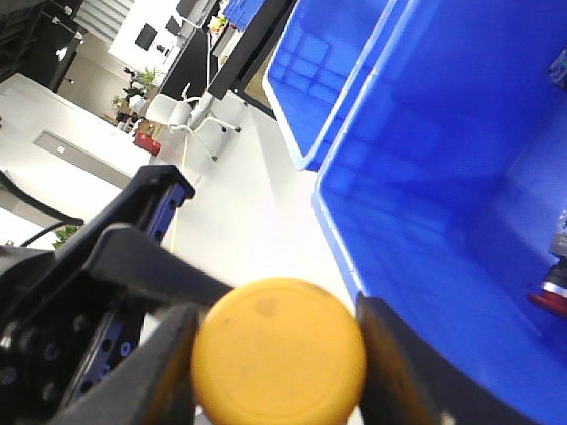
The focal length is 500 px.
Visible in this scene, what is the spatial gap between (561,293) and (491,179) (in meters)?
0.151

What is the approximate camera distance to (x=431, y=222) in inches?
18.98

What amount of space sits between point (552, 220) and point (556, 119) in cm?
9.2

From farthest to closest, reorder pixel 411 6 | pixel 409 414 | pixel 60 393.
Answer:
pixel 411 6 > pixel 60 393 > pixel 409 414

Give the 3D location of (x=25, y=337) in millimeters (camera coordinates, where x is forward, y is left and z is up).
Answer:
(156, 80, -39)

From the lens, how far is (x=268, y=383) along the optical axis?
0.093 metres

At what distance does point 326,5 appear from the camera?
2.669ft

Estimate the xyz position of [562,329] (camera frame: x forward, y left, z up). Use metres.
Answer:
(0.366, -0.197, -0.083)

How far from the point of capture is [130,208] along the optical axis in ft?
0.650

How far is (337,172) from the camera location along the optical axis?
17.58 inches

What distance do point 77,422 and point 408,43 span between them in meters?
0.393

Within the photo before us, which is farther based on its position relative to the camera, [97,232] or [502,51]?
[502,51]

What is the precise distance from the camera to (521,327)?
0.382m

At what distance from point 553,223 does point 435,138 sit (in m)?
0.115

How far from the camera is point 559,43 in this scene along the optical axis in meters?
0.419

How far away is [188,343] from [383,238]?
329 millimetres

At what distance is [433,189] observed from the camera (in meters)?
0.468

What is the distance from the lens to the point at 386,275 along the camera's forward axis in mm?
351

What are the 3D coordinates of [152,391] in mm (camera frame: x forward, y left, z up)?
(78, 20, -28)

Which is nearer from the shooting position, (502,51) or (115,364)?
(115,364)

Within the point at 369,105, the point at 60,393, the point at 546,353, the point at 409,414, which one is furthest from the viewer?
the point at 369,105

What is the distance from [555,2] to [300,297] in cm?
41.1
